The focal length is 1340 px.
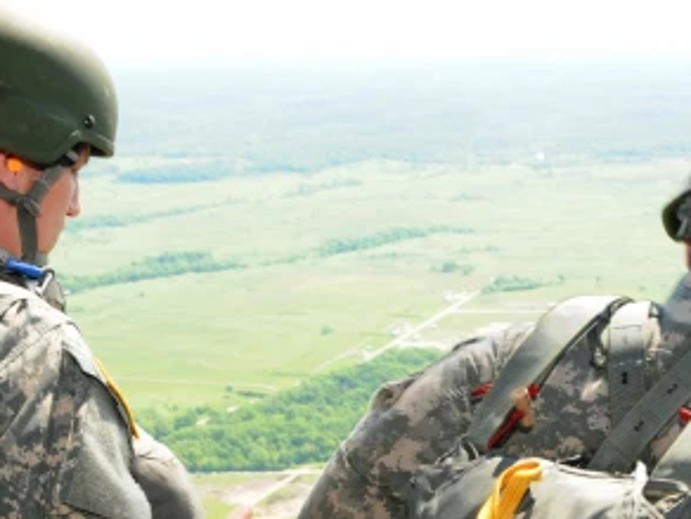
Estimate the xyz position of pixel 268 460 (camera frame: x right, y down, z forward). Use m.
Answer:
(-1.33, 3.45, 22.78)

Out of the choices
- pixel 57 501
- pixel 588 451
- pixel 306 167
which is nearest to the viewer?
pixel 57 501

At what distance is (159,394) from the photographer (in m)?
29.6

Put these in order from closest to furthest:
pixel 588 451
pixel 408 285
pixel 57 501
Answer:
pixel 57 501
pixel 588 451
pixel 408 285

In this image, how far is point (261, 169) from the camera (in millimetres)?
54594

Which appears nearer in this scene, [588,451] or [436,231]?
[588,451]

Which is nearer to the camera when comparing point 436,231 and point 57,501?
point 57,501

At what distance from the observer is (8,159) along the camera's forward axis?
2.42 meters

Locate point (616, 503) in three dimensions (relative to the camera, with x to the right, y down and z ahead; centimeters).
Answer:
(43, 39, 214)

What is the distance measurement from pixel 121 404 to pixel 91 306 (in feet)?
133

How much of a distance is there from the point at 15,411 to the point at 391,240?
157 feet

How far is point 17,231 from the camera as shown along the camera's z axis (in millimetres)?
2428

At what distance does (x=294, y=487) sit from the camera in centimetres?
2133

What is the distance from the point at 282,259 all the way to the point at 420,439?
44753 millimetres

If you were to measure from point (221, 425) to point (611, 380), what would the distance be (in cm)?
2323

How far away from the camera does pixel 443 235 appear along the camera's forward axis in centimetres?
4817

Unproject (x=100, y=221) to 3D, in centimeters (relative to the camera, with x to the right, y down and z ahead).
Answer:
(-1024, -157, 5556)

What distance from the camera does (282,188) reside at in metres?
59.9

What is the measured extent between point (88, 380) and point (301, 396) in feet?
92.2

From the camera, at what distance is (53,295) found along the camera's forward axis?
7.89 ft

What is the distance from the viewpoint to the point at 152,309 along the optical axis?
40.2 m

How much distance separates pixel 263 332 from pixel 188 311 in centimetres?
351

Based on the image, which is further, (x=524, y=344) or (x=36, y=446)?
(x=524, y=344)
